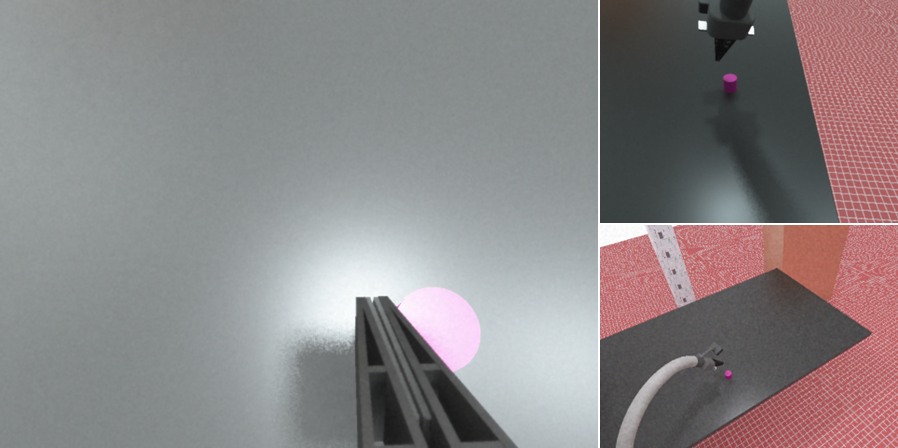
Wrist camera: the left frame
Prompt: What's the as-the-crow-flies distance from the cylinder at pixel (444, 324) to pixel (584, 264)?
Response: My estimate is 9.0 cm.

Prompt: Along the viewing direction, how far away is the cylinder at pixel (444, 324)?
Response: Maybe 15.6 cm.

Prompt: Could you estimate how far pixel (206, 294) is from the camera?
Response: Somewhere near 21.2 cm.

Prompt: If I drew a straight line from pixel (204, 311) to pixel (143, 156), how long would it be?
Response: Roughly 11.3 cm in a straight line.

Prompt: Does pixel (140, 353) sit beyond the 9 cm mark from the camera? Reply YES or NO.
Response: YES

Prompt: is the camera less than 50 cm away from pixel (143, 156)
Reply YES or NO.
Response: YES

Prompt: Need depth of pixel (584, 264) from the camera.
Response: 18.6 cm.

